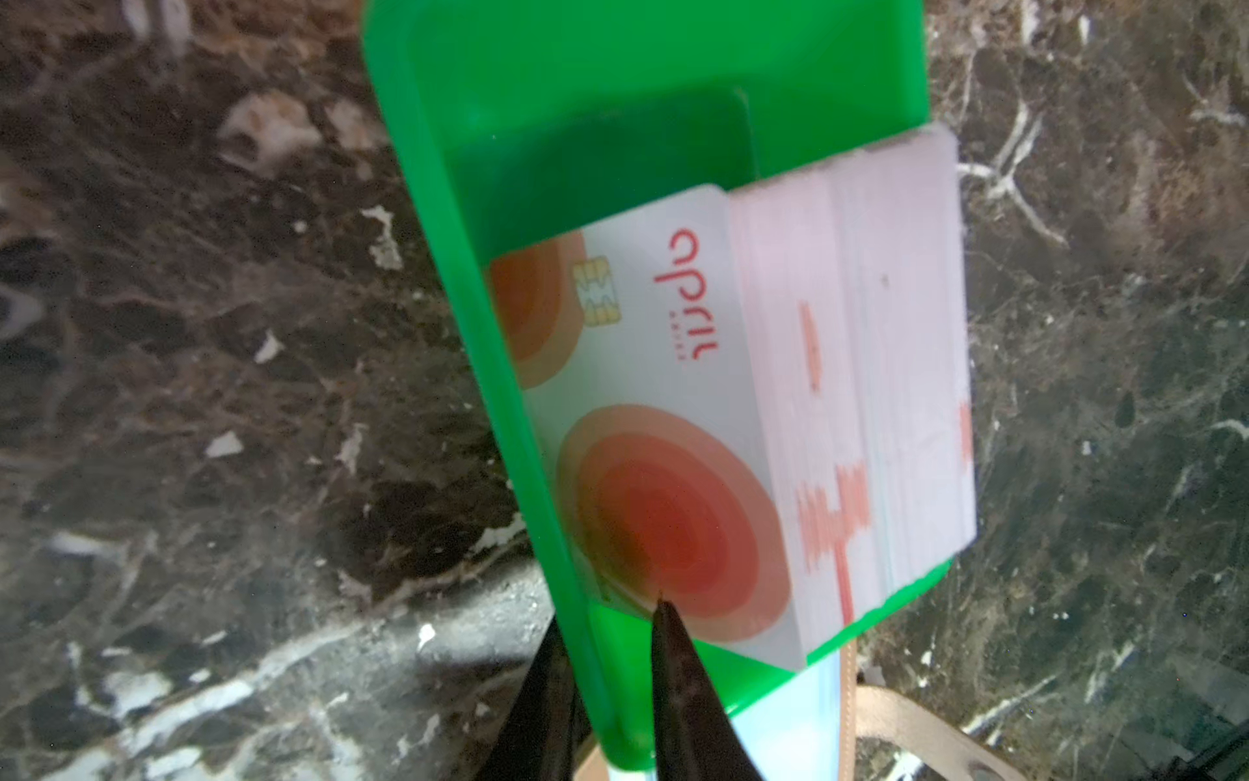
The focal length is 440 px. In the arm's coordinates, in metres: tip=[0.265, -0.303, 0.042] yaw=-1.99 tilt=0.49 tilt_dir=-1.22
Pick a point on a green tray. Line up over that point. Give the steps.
Green tray: at (540, 148)
Where the gripper would land: (578, 565)
Gap right in the picture ≈ -0.008 m
Gap up in the picture ≈ 0.098 m
Picture right, in the arm's axes = (cos(yaw), sin(yaw)) = (cos(-1.99), sin(-1.99)) = (-0.407, -0.913)
Picture up, in the arm's axes = (-sin(yaw), cos(yaw)) = (0.913, -0.407)
Move = gap right × picture right + gap up × picture up = -0.008 × (-0.407, -0.913) + 0.098 × (0.913, -0.407) = (0.093, -0.033) m
Goal = tip + move = (0.265, -0.303) + (0.093, -0.033) = (0.358, -0.336) m
Length of the move = √(0.093² + (-0.033)²) = 0.099 m
Lined up already (within 0.02 m)? 0.099 ≥ 0.02, so no
